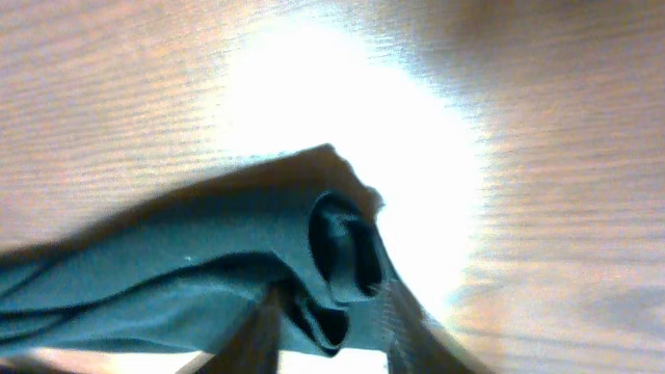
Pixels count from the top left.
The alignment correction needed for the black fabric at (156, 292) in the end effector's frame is 10 centimetres left and 7 centimetres down.
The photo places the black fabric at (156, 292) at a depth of 19 centimetres.
